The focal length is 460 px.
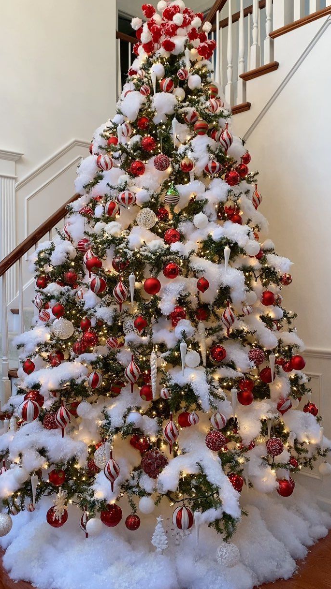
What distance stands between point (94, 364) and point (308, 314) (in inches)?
52.8

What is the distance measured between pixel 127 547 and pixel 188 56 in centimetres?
237

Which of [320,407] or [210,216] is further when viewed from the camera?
[320,407]

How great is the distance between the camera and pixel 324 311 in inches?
106

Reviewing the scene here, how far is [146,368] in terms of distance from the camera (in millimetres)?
2144

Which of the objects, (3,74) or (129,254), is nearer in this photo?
(129,254)

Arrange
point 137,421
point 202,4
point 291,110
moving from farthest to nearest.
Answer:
1. point 202,4
2. point 291,110
3. point 137,421

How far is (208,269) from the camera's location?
2.08 meters

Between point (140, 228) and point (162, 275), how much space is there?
249 millimetres

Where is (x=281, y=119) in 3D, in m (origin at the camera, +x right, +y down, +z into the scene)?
(0.73, -1.10, 2.90)

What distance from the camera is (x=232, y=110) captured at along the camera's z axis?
315cm

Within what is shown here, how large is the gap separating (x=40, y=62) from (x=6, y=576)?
12.3 feet

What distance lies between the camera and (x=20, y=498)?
215 cm

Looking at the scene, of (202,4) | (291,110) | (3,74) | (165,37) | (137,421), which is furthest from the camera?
(202,4)

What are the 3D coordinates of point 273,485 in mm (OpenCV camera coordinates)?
(481, 850, 2050)

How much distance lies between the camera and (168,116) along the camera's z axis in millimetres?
2300

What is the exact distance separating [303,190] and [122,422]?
1.74 m

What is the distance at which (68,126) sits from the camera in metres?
4.15

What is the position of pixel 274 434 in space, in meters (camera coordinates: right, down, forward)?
(0.53, 0.68, 2.25)

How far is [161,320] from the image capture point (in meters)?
2.17

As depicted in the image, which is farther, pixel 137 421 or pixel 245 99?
pixel 245 99

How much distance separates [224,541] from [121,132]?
1.92 m

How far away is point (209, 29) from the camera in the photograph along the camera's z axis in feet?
8.40
